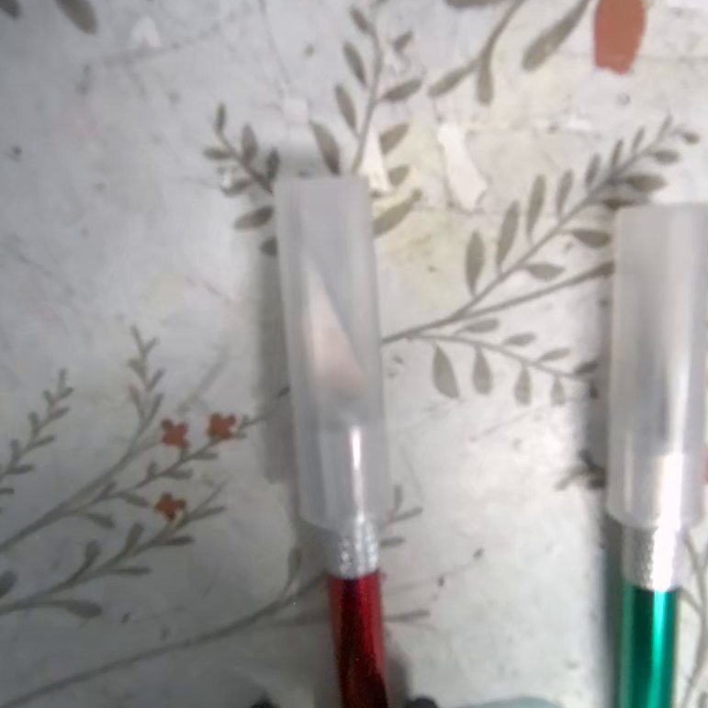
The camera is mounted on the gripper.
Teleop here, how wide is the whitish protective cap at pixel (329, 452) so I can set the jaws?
around 1.1 cm
